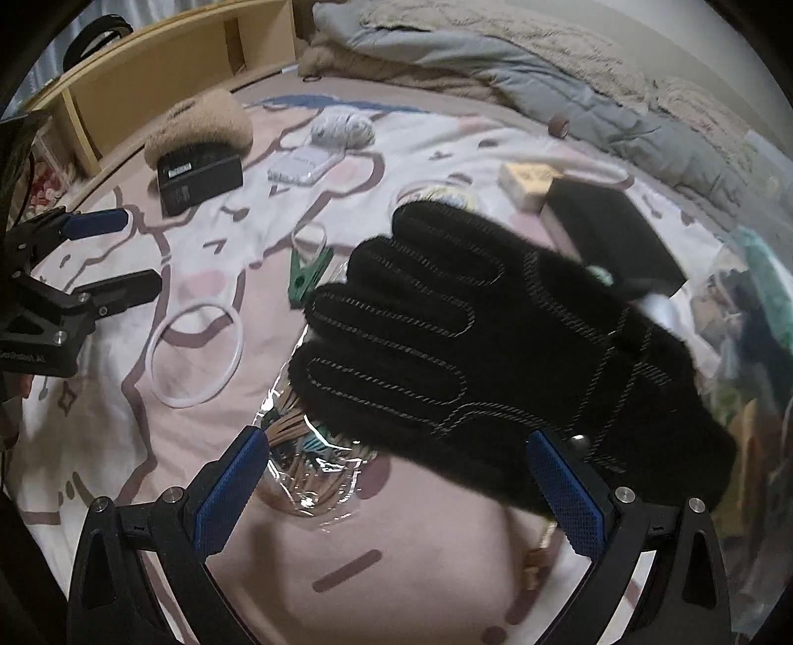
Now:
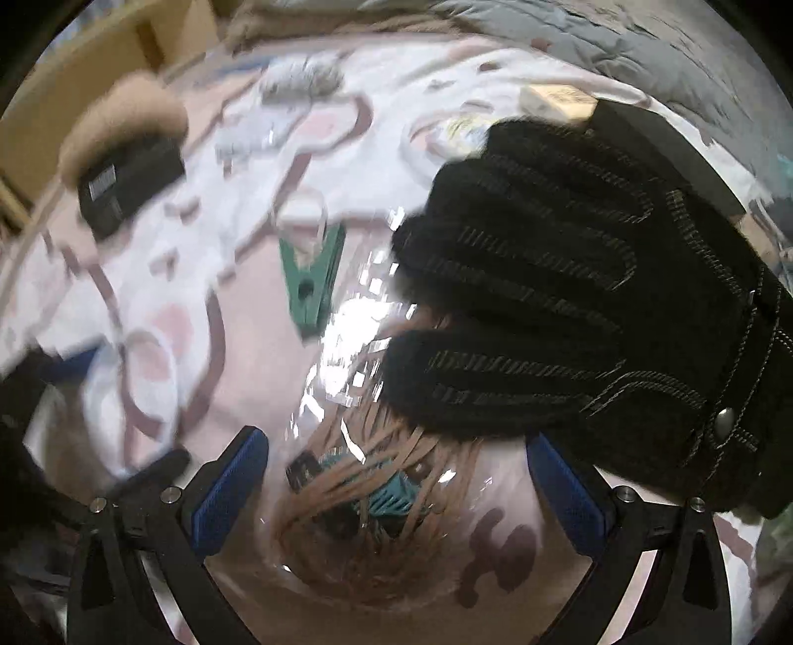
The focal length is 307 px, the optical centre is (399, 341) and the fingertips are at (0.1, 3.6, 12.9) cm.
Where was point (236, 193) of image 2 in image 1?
[274, 209]
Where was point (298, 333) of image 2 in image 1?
[289, 304]
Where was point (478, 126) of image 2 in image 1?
[448, 194]
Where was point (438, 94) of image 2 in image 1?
[436, 163]
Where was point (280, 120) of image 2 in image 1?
[319, 162]
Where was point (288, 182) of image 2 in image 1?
[310, 212]
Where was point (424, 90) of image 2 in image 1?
[428, 158]
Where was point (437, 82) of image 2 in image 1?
[439, 153]
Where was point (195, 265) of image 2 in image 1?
[236, 252]
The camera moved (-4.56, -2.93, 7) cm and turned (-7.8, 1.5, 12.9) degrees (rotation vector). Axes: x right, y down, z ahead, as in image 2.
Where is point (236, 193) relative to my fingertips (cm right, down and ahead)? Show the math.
In image 1: (274, 209)
Lens distortion: too large to triangulate
Estimated depth ≈ 16.8 cm
Right of the camera ≈ -11.0 cm
Down from the camera ≈ -10.0 cm
Offset = (right, down, depth) − fingertips = (-11.0, -10.0, 16.8) − (0.1, 3.6, 12.9) = (-11.1, -13.6, 3.9) cm
Between the fingers? no
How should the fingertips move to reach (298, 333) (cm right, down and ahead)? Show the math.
In image 1: (289, 304)
Lens distortion: small
Corrected for the turn = (289, 304) rotated by (7.8, -1.5, -12.9) degrees = (267, 288)
Parallax in y = 288 − 333 = -45 px
Pixels from centre = 288 − 341 = -53 px
Depth = (focal length × move down − pixels from centre × move ahead) ÷ parallax = (307 × (-2.93) − (-53) × 7) ÷ (-45) = (-899.51 − (-371)) ÷ (-45) = -528.51 ÷ (-45) = 11.7 cm
Right of the camera = (x − centre x) × depth ÷ focal length = (298 − 399) × 11.7 ÷ 307 = -3.8 cm
Down from the camera = (y − centre y) × depth ÷ focal length = (333 − 341) × 11.7 ÷ 307 = -0.3 cm
Offset = (right, down, depth) − fingertips = (-3.8, -0.3, 11.7) − (0.1, 3.6, 12.9) = (-3.9, -3.9, -1.2) cm
Between the fingers? no
